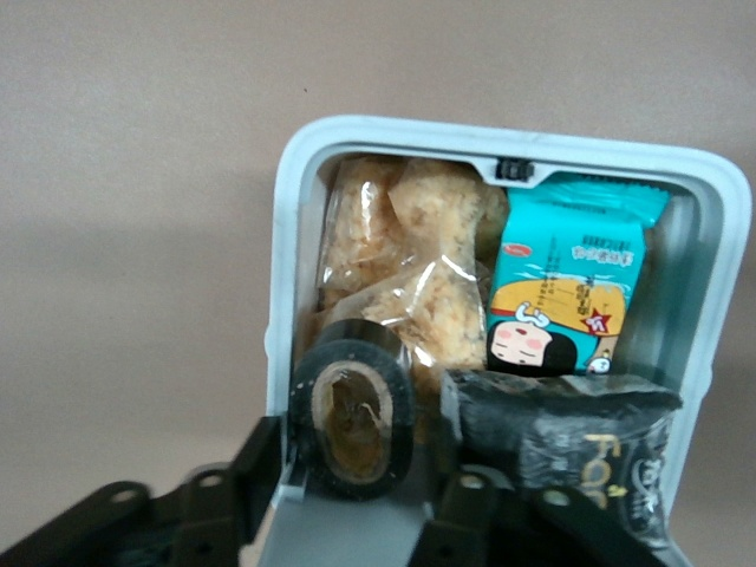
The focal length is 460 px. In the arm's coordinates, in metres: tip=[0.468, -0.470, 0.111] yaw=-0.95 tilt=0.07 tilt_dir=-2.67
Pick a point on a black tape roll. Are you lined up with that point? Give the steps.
Black tape roll: at (352, 395)
Going straight down, the gripper lands at: (352, 461)
Error right in the image ≈ 0.001 m
Error up in the image ≈ 0.029 m
Image right, in the arm's axes = (cos(yaw), sin(yaw)) = (cos(-0.95), sin(-0.95)) = (0.582, -0.813)
Image up, in the arm's axes = (-sin(yaw), cos(yaw)) = (0.813, 0.582)
Move = error right · image right + error up · image up = 0.001 · (0.582, -0.813) + 0.029 · (0.813, 0.582) = (0.024, 0.016) m
Goal = tip + move = (0.468, -0.470) + (0.024, 0.016) = (0.492, -0.454) m
Length of the move = √(0.024² + 0.016²) = 0.029 m
Lined up (within 0.02 m)? 0.029 ≥ 0.02, so no
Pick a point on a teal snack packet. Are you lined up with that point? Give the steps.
Teal snack packet: at (573, 239)
Going straight down, the gripper lands at: (352, 461)
Error right in the image ≈ 0.077 m
Error up in the image ≈ 0.077 m
Image right, in the arm's axes = (cos(yaw), sin(yaw)) = (cos(-0.95), sin(-0.95)) = (0.582, -0.813)
Image up, in the arm's axes = (-sin(yaw), cos(yaw)) = (0.813, 0.582)
Move = error right · image right + error up · image up = 0.077 · (0.582, -0.813) + 0.077 · (0.813, 0.582) = (0.107, -0.018) m
Goal = tip + move = (0.468, -0.470) + (0.107, -0.018) = (0.575, -0.488) m
Length of the move = √(0.107² + (-0.018)²) = 0.109 m
Lined up (within 0.02 m)? 0.109 ≥ 0.02, so no
